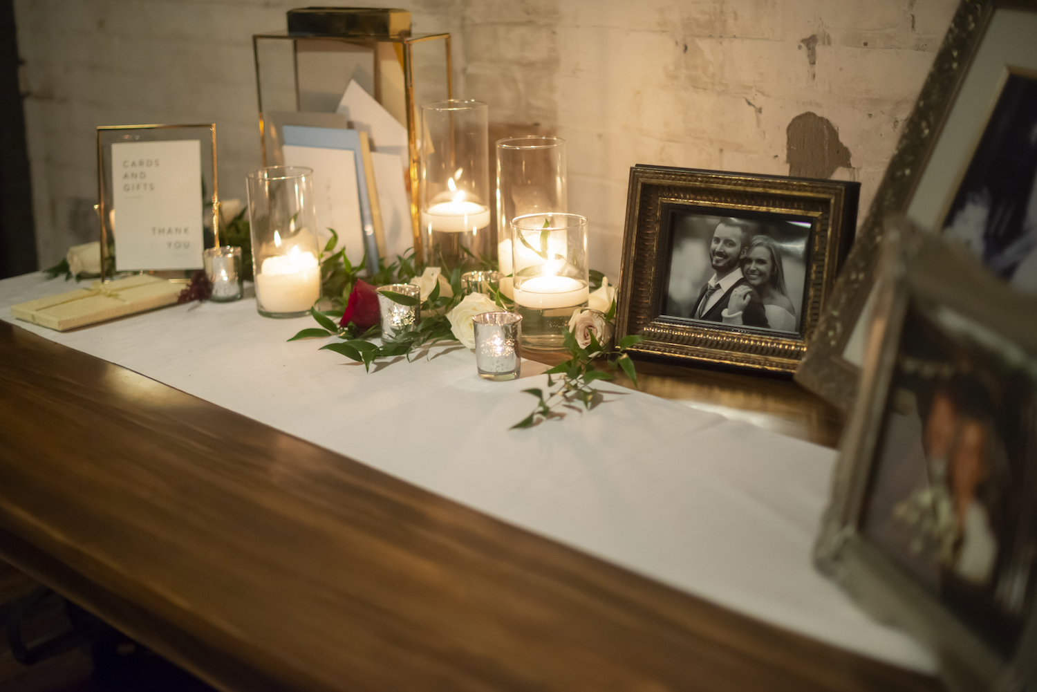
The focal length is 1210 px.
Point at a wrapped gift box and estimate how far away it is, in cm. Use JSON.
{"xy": [99, 303], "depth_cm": 164.1}
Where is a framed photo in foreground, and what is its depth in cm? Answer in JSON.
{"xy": [730, 263], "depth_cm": 137.3}
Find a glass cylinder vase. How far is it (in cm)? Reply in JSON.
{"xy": [455, 182], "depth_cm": 169.9}
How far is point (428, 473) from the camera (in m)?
1.198
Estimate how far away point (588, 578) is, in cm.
105.3
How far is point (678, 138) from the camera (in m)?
1.606
